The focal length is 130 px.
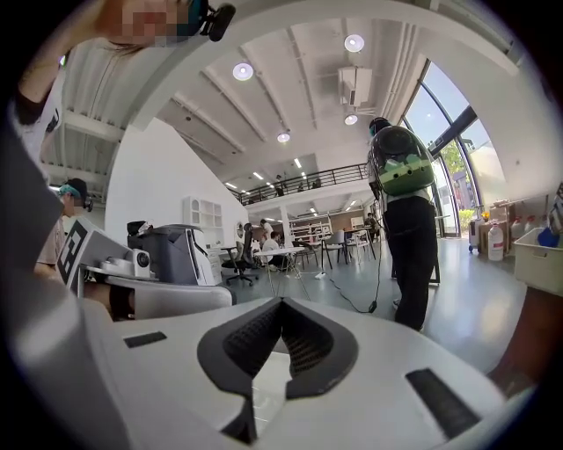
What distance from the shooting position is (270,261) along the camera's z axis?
3.145 meters

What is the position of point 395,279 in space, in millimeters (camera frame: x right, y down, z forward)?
(1554, 707, 1442)

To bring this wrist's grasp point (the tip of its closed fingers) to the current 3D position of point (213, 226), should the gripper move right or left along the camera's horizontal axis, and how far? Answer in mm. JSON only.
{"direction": "left", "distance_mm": 1707}

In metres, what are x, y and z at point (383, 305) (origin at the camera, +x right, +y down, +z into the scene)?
(0.995, 0.762, 1.008)

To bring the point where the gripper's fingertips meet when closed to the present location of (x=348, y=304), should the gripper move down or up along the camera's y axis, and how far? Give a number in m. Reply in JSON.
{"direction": "down", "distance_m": 0.760}

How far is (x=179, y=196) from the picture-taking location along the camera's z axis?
240.5 cm

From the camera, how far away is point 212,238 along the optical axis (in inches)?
119.61

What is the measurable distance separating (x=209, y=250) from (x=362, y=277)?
9.219 ft

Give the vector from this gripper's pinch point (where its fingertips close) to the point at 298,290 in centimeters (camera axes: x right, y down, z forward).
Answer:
(24.2, 85.8, 171.6)

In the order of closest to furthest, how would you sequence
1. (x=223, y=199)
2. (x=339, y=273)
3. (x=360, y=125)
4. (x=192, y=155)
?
(x=339, y=273) → (x=192, y=155) → (x=223, y=199) → (x=360, y=125)

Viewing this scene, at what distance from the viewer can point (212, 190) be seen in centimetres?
342.0

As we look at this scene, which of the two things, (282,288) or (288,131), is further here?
(288,131)

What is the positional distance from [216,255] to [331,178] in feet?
18.948

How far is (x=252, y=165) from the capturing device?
679.5cm

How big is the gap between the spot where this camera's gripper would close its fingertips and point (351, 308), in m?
1.439

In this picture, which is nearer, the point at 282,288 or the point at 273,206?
the point at 282,288

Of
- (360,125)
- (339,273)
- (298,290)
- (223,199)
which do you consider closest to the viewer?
(298,290)

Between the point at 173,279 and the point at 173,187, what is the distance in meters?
2.190

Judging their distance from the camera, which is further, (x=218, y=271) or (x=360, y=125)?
(x=360, y=125)

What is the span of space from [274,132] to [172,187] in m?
5.720

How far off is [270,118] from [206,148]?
11.715 feet

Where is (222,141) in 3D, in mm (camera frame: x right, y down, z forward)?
(-3040, -4337, 5703)

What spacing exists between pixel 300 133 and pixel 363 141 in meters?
3.309

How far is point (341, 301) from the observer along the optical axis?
129.0cm

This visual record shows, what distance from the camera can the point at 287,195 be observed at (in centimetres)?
628.7

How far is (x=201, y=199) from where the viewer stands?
2.836 meters

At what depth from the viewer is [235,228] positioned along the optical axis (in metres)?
4.106
